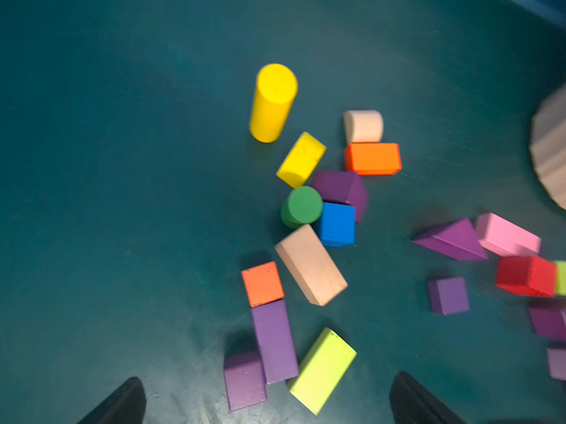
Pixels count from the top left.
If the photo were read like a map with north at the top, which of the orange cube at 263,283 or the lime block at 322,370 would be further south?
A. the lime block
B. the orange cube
A
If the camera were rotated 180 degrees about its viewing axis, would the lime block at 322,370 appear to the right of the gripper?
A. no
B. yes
A
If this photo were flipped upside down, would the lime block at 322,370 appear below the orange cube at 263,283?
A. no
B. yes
A
